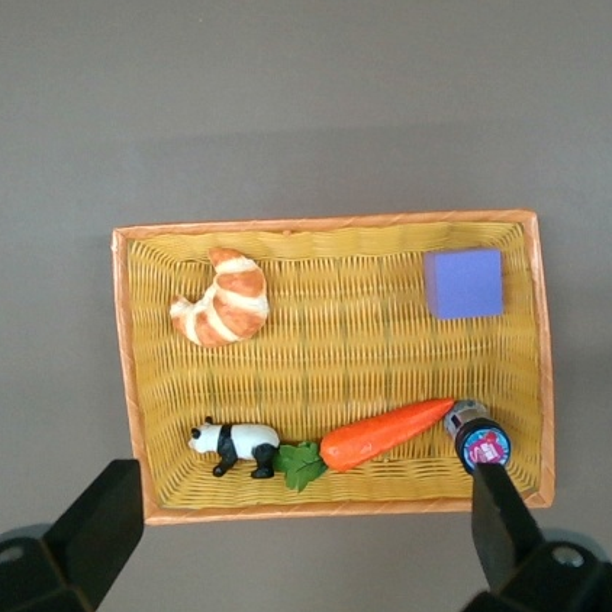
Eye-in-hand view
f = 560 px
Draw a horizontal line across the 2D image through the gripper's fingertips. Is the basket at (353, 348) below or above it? above
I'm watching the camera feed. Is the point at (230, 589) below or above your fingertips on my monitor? below
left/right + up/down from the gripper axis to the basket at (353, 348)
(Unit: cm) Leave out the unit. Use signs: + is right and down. [2.0, 4.2]
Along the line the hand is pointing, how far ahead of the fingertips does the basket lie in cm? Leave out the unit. 41.5
